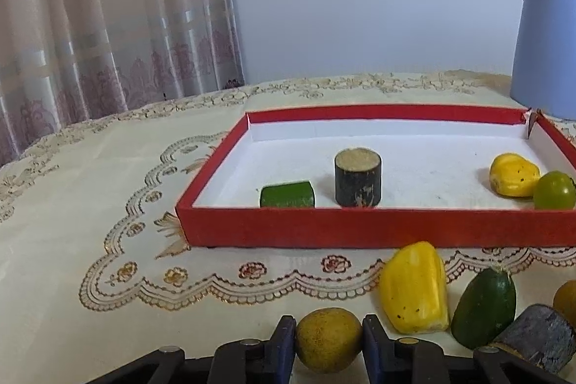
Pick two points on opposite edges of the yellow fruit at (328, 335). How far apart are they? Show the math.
Real size ≈ 2.5 cm
Opposite edges: (328, 308), (328, 372)
Size in the image = 372 − 308 = 64 px
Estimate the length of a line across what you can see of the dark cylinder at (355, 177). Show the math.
Real size ≈ 3.2 cm
Opposite edges: (335, 177), (380, 177)
Size in the image = 380 − 335 = 45 px
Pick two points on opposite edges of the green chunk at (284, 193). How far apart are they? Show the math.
Real size ≈ 3.5 cm
Opposite edges: (260, 194), (313, 193)
Size in the image = √((313 − 260)² + (194 − 193)²) = 53 px
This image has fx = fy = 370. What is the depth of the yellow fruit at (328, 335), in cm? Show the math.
Depth = focal length × real size ÷ size in the image = 370 × 2.5 ÷ 64 = 14.5 cm
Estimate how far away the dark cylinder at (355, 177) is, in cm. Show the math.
Depth = focal length × real size ÷ size in the image = 370 × 3.2 ÷ 45 = 26.3 cm
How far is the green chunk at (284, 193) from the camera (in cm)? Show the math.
Depth = focal length × real size ÷ size in the image = 370 × 3.5 ÷ 53 = 24.4 cm
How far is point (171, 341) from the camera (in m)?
0.19
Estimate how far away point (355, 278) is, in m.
0.22
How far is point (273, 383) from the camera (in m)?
0.10
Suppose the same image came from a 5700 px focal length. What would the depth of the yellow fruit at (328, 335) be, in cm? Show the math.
Depth = focal length × real size ÷ size in the image = 5700 × 2.5 ÷ 64 = 222.7 cm
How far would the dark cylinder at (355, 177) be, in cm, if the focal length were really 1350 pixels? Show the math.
Depth = focal length × real size ÷ size in the image = 1350 × 3.2 ÷ 45 = 96.0 cm
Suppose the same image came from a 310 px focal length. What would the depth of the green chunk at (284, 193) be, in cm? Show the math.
Depth = focal length × real size ÷ size in the image = 310 × 3.5 ÷ 53 = 20.5 cm
